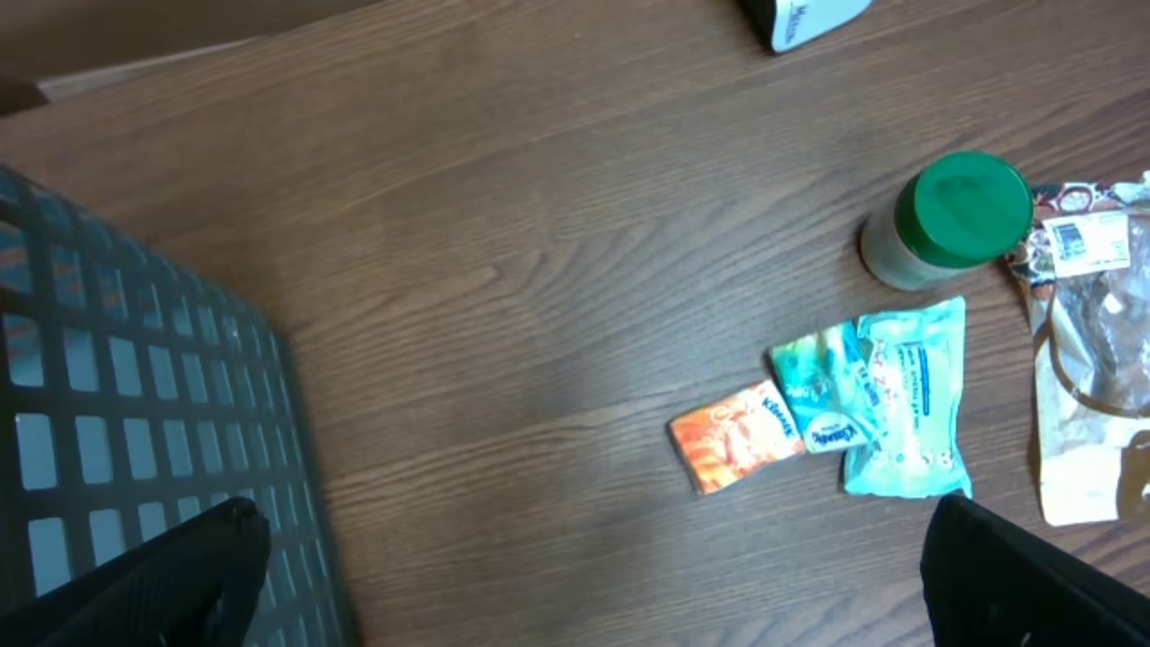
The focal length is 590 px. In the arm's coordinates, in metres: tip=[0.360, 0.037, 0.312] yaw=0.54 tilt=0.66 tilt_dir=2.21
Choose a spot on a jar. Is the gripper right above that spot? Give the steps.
Jar: pixel (956, 225)
Spot straight below the gripper: (611, 462)
Error right in the image ~ 0.201 m
Error up in the image ~ 0.136 m
Image right, in the arm's axes = (cos(yaw), sin(yaw)) = (cos(0.54), sin(0.54)) = (0.858, 0.514)
Image up, in the arm's axes = (-sin(yaw), cos(yaw)) = (-0.514, 0.858)
Move = error right * image right + error up * image up = 0.201 * (0.858, 0.514) + 0.136 * (-0.514, 0.858) = (0.103, 0.220) m
Goal = tip + move = (0.360, 0.037) + (0.103, 0.220) = (0.463, 0.257) m
Distance to move = sqrt(0.103**2 + 0.220**2) = 0.243 m
Lined up (within 0.02 m)? 0.243 >= 0.02, so no
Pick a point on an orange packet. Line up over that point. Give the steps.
Orange packet: pixel (737, 434)
Spot straight below the gripper: (611, 462)
Error right in the image ~ 0.082 m
Error up in the image ~ 0.020 m
Image right, in the arm's axes = (cos(yaw), sin(yaw)) = (cos(0.54), sin(0.54)) = (0.858, 0.514)
Image up, in the arm's axes = (-sin(yaw), cos(yaw)) = (-0.514, 0.858)
Move = error right * image right + error up * image up = 0.082 * (0.858, 0.514) + 0.020 * (-0.514, 0.858) = (0.060, 0.059) m
Goal = tip + move = (0.360, 0.037) + (0.060, 0.059) = (0.420, 0.096) m
Distance to move = sqrt(0.060**2 + 0.059**2) = 0.084 m
Lined up before moving (within 0.02 m)? 0.084 >= 0.02, so no
